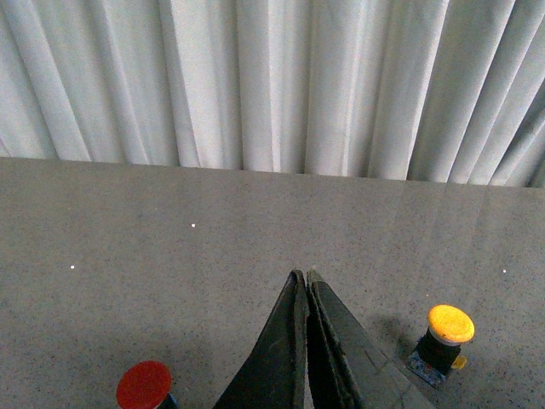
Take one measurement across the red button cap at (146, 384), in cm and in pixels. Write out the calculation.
Real size ≈ 3.5 cm
Edges: (118, 384), (170, 384)
Apparent size = 170 − 118 = 52 px
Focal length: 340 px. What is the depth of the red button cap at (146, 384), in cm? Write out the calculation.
Distance = focal length × real size / apparent size = 340 × 3.5 / 52 = 22.9 cm
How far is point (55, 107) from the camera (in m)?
0.65
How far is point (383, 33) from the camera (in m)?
0.56
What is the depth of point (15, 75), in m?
0.64
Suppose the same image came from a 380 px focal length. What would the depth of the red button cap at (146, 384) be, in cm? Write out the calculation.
Distance = focal length × real size / apparent size = 380 × 3.5 / 52 = 25.6 cm
